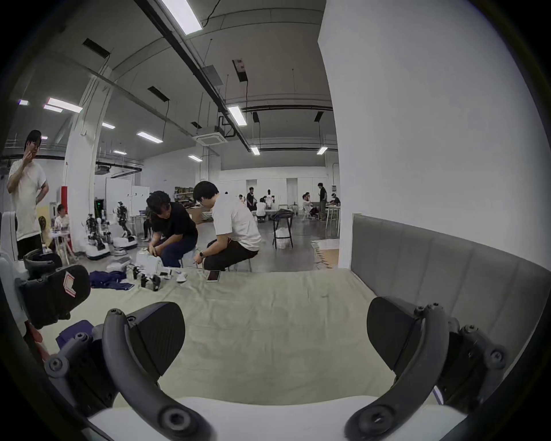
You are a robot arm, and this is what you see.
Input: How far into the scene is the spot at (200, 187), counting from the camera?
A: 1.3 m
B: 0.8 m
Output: A
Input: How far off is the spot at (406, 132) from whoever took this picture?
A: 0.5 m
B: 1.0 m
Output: A
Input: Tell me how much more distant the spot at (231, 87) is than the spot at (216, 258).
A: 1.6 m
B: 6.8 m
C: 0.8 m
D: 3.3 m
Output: D
